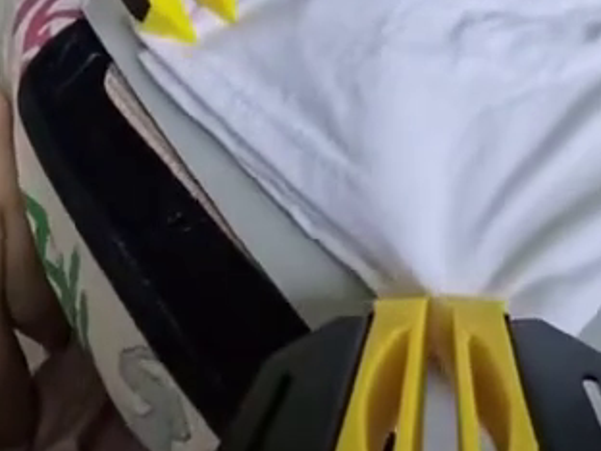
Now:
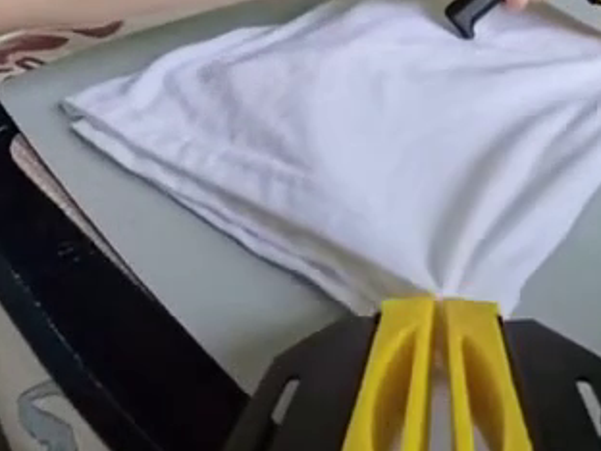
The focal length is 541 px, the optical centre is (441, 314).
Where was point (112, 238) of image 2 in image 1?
[224, 205]
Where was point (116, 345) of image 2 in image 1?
[233, 338]
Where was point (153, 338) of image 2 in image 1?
[273, 333]
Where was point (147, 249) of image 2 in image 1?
[263, 223]
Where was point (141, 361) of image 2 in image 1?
[261, 359]
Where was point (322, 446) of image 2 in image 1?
on the gripper
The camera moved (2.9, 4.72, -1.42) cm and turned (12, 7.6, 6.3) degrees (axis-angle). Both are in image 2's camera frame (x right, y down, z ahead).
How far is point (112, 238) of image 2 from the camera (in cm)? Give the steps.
Same point in image 1: (224, 205)
Lens distortion: too large to triangulate
Depth by eye ≈ 23.0 cm
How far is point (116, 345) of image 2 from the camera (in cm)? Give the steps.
Same point in image 1: (233, 338)
Lens distortion: too large to triangulate
Depth by eye ≈ 19.7 cm
